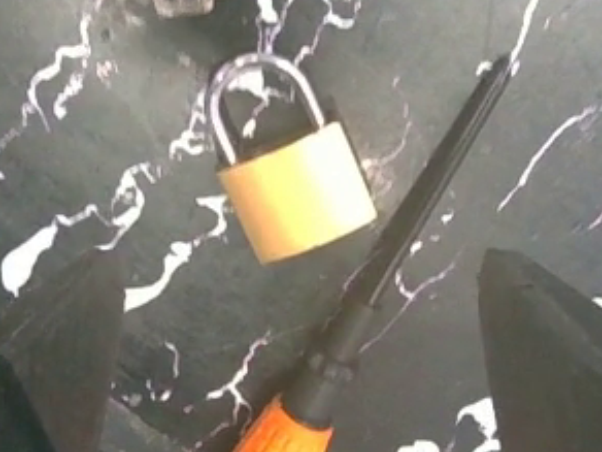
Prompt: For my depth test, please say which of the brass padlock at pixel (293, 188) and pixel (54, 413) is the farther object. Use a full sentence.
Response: Comparing how far the brass padlock at pixel (293, 188) and pixel (54, 413) are from the camera, the farther is the brass padlock at pixel (293, 188).

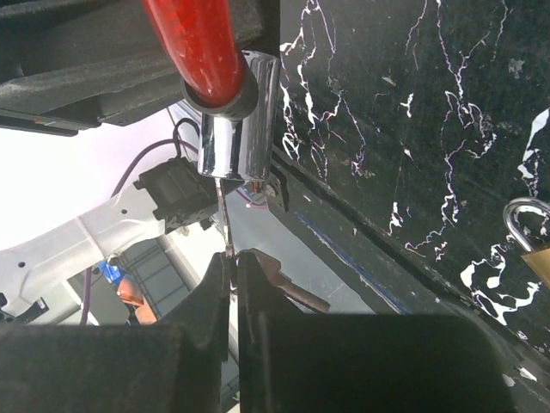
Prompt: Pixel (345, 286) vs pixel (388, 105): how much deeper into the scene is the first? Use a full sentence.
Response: The offset in depth of pixel (345, 286) relative to pixel (388, 105) is 0.240 m.

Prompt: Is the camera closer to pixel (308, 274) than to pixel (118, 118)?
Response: no

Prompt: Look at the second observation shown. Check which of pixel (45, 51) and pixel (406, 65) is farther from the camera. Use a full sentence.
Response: Of pixel (45, 51) and pixel (406, 65), the one with the larger depth is pixel (406, 65).

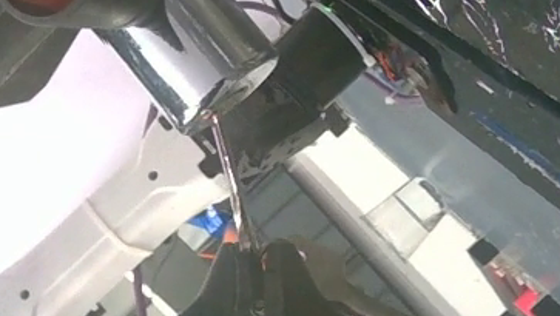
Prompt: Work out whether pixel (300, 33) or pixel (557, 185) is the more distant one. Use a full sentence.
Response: When pixel (300, 33) and pixel (557, 185) are compared by camera distance, the farther is pixel (300, 33).

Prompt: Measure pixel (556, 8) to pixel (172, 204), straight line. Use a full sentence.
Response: The vector from pixel (556, 8) to pixel (172, 204) has a length of 0.289 m.

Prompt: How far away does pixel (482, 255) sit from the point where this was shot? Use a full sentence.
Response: In this image, the depth of pixel (482, 255) is roughly 0.852 m.

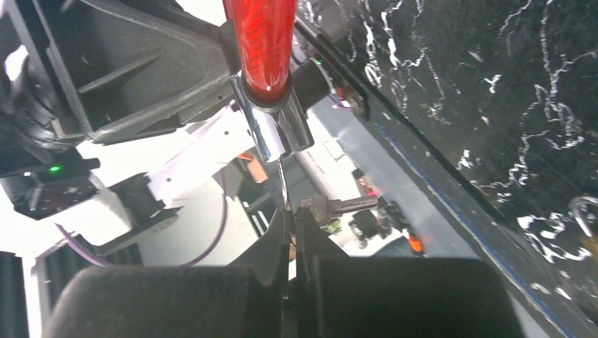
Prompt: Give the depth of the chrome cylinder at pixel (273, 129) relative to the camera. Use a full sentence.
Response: The photo places the chrome cylinder at pixel (273, 129) at a depth of 0.126 m.

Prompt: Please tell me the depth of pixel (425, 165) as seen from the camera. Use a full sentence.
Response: Relative to the camera, pixel (425, 165) sits at a depth of 0.371 m.

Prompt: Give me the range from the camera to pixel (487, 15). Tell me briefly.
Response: Measured from the camera, pixel (487, 15) is 0.145 m away.

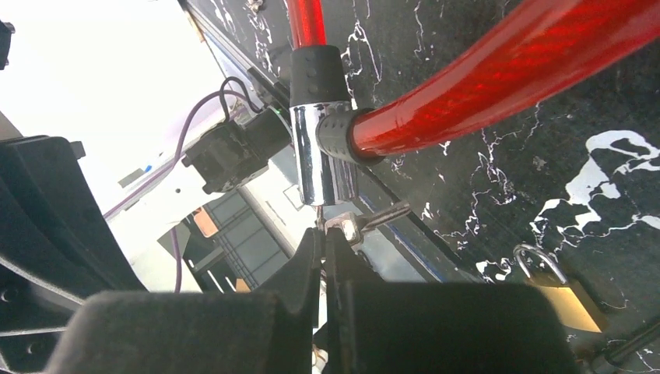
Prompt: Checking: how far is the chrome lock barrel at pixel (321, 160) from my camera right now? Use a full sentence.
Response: The chrome lock barrel at pixel (321, 160) lies at roughly 0.128 m from the camera.

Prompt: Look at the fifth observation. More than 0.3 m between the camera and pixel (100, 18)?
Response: yes

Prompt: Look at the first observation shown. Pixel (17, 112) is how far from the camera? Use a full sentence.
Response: The distance between the camera and pixel (17, 112) comes out to 0.245 m.

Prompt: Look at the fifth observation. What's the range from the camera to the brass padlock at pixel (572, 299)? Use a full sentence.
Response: From where the picture was taken, the brass padlock at pixel (572, 299) is about 0.186 m away.

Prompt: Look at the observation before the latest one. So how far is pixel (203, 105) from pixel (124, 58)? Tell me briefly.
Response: Pixel (203, 105) and pixel (124, 58) sit about 0.044 m from each other.

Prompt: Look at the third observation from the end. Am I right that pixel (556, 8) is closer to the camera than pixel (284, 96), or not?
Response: yes

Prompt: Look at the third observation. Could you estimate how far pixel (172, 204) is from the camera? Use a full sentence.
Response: As far as I can tell, pixel (172, 204) is 0.452 m from the camera.

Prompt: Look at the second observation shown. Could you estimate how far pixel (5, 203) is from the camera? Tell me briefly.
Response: Measured from the camera, pixel (5, 203) is 0.655 m away.

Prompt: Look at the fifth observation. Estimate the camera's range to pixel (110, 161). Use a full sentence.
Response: From where the picture was taken, pixel (110, 161) is about 0.726 m away.

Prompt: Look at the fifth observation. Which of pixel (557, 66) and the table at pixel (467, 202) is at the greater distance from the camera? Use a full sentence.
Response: Seen from the camera, of pixel (557, 66) and the table at pixel (467, 202) the further one is the table at pixel (467, 202).

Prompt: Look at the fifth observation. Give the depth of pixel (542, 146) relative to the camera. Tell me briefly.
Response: From the lens, pixel (542, 146) is about 0.149 m away.

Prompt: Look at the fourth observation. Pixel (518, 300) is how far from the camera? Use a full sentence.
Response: The estimated depth of pixel (518, 300) from the camera is 0.354 m.

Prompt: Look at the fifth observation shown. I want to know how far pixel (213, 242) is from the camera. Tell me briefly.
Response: The camera is separated from pixel (213, 242) by 2.612 m.

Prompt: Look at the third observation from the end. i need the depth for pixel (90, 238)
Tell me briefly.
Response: The camera is separated from pixel (90, 238) by 0.447 m.

